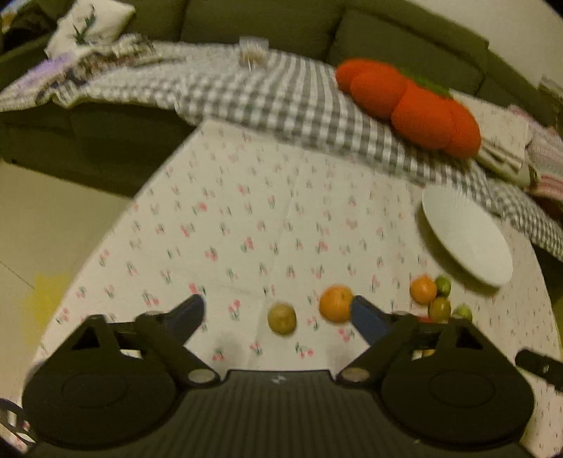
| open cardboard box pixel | not in view |
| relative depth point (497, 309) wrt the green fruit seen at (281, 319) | 3.2 inches |
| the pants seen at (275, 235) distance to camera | no pants in view |
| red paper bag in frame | no |
